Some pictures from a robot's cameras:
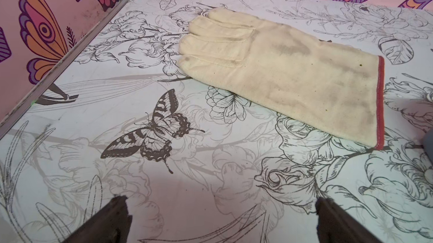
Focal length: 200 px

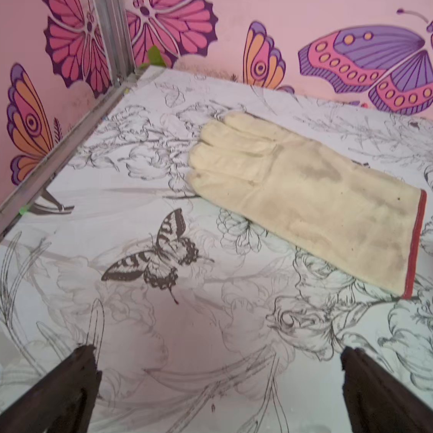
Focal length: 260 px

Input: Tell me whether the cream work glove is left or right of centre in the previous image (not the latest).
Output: right
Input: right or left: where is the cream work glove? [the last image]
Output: right
